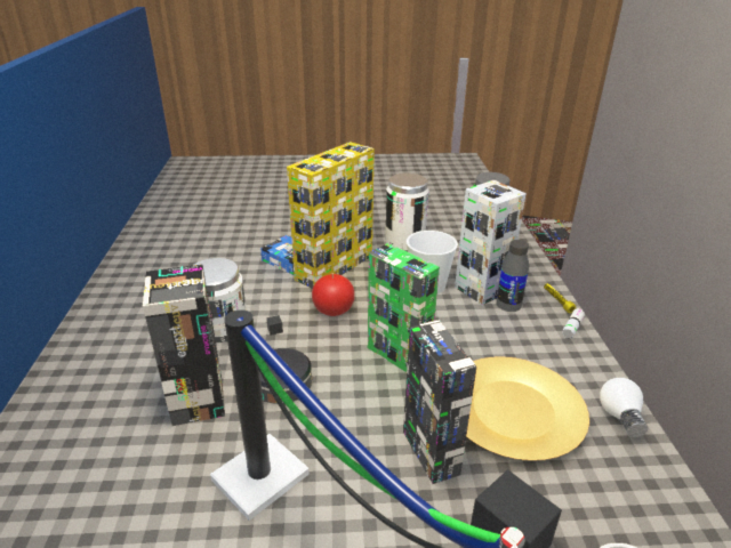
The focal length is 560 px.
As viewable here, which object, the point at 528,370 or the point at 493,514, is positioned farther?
the point at 528,370

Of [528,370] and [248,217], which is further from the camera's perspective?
[248,217]

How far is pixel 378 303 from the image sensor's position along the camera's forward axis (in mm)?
805

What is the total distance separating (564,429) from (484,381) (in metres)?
0.126

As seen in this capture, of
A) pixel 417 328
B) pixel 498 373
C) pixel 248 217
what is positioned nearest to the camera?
pixel 417 328

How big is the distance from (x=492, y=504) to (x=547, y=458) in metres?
0.141

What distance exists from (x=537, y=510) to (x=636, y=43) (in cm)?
126.2

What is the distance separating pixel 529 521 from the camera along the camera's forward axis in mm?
550

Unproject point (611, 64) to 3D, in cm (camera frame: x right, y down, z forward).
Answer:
(66.7, -56.8, 151.3)

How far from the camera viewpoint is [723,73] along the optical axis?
1.087 meters

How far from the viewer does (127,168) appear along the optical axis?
123.4cm

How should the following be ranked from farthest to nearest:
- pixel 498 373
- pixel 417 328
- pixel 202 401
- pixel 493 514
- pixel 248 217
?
pixel 248 217, pixel 498 373, pixel 202 401, pixel 417 328, pixel 493 514

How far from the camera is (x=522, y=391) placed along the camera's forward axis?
78.6 centimetres

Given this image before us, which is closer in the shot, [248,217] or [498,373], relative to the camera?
[498,373]

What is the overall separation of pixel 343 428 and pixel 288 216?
33.07 inches

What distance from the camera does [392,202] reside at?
108.2 centimetres

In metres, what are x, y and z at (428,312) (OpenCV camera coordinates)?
(0.088, 0.053, 0.772)

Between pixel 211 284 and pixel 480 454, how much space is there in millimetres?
440

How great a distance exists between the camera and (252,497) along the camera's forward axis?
62.3 centimetres

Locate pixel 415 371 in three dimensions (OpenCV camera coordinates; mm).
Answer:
(57, 112, 643)

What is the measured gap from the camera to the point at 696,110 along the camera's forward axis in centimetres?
117.1

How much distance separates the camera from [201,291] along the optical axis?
0.651 meters

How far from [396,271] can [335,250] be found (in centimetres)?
27.5
